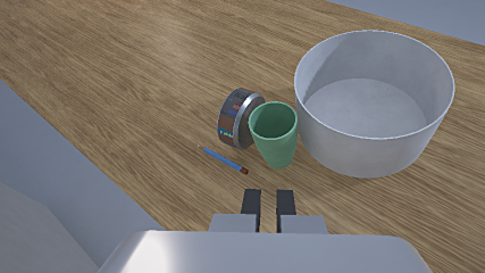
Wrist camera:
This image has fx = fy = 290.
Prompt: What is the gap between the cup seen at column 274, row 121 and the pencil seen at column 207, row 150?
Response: 2.8 cm

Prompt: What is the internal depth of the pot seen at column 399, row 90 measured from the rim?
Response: 8.9 cm

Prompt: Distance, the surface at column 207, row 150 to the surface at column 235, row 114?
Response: 9.4 cm

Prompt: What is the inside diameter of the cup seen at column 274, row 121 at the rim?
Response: 5.6 cm

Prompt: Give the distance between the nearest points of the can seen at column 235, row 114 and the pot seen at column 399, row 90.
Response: 4.5 cm

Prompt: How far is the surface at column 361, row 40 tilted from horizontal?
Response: 90°

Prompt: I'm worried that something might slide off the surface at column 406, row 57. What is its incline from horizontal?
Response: 89°

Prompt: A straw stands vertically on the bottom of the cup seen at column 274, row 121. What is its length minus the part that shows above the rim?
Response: 8.2 cm

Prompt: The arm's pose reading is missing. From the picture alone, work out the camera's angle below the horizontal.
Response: 52°

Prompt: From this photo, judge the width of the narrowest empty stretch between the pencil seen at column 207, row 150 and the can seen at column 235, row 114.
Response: 2.0 cm

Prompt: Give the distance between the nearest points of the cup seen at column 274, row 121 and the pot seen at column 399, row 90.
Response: 0.9 cm

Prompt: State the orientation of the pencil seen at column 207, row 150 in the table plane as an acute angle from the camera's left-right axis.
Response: 37°

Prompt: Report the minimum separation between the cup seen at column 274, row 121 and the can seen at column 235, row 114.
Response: 1.5 cm

